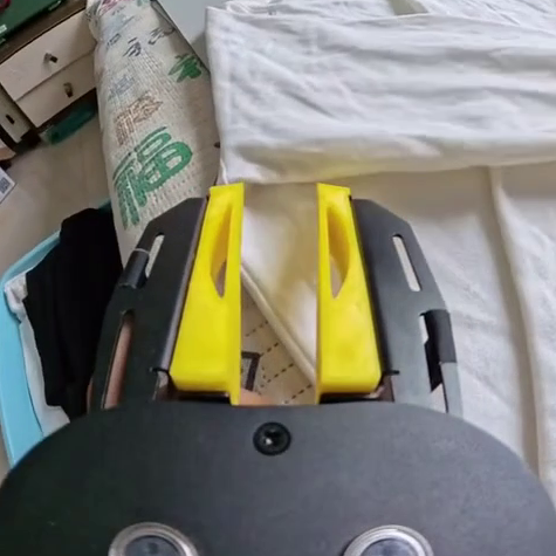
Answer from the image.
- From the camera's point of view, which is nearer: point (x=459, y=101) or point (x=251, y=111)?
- point (x=459, y=101)
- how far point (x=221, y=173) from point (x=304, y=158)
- 0.086 m
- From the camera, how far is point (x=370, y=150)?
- 0.280 m
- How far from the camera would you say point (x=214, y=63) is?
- 0.413 m
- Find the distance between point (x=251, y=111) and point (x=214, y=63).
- 0.153 m
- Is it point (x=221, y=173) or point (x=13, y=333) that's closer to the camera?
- point (x=221, y=173)
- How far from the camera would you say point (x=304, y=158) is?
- 0.295 m
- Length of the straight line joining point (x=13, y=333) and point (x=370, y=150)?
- 0.940 m
